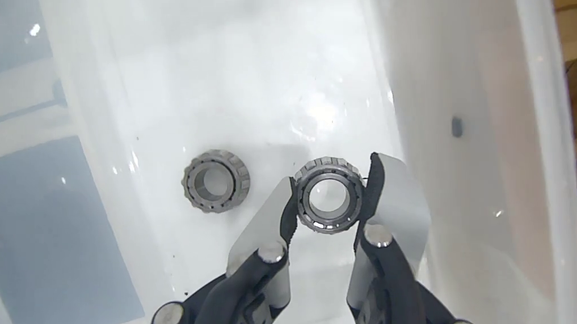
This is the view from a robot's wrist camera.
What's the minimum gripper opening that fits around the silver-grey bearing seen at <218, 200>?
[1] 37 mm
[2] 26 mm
1
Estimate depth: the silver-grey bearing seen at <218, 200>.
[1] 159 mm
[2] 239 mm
1
